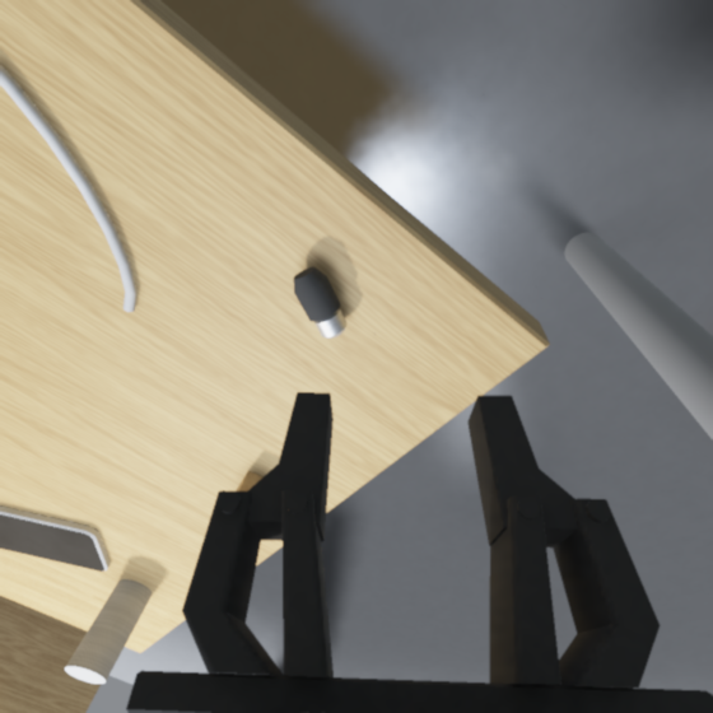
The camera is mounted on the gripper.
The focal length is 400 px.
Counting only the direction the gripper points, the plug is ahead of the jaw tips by 89 mm.
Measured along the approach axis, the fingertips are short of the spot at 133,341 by 107 mm.
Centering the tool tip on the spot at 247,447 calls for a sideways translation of 97 mm left.
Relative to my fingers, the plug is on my left.
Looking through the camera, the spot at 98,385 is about 290 mm away.
